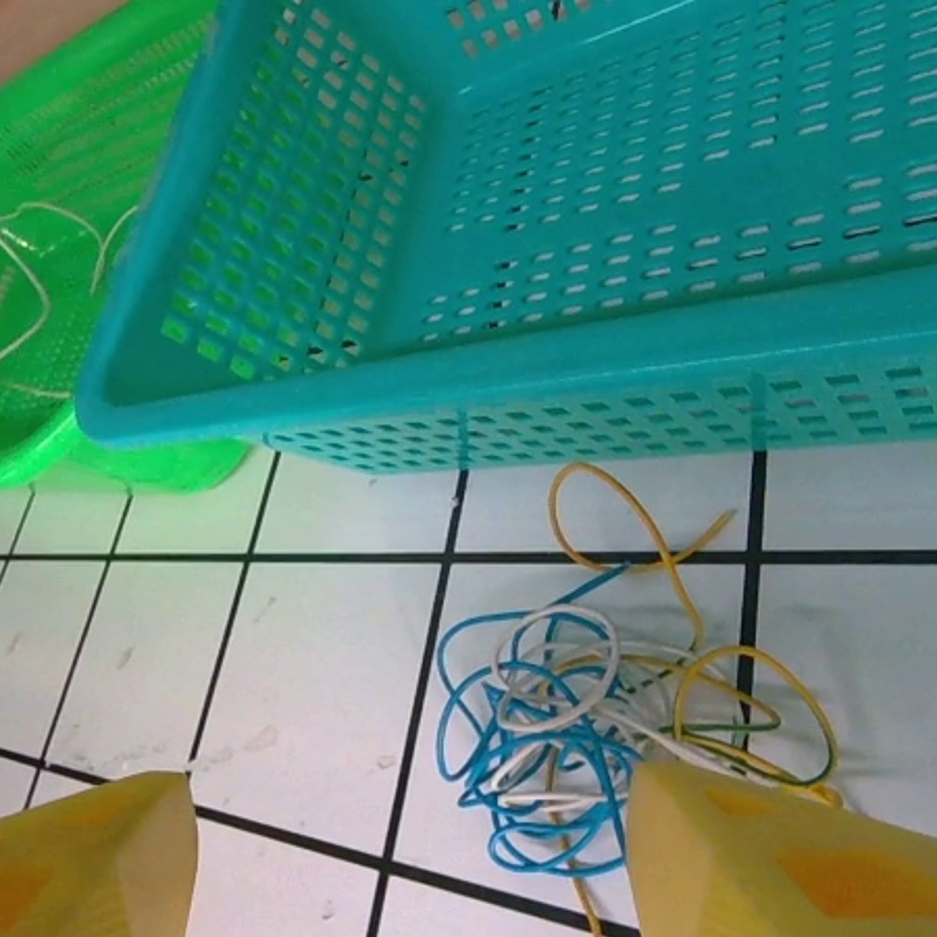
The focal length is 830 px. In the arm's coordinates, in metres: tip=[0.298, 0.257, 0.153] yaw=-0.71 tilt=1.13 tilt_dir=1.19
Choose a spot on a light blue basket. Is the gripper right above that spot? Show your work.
Light blue basket: at (452, 234)
Where the gripper would land: (755, 915)
Error right in the image ≈ -0.054 m
Error up in the image ≈ 0.259 m
Image right, in the arm's axes = (cos(yaw), sin(yaw)) = (cos(-0.71), sin(-0.71)) = (0.758, -0.652)
Image up, in the arm's axes = (-sin(yaw), cos(yaw)) = (0.652, 0.758)
Move = error right × image right + error up × image up = -0.054 × (0.758, -0.652) + 0.259 × (0.652, 0.758) = (0.128, 0.232) m
Goal = tip + move = (0.298, 0.257) + (0.128, 0.232) = (0.426, 0.489) m
Length of the move = √(0.128² + 0.232²) = 0.265 m
Lined up (within 0.02 m)? 0.265 ≥ 0.02, so no
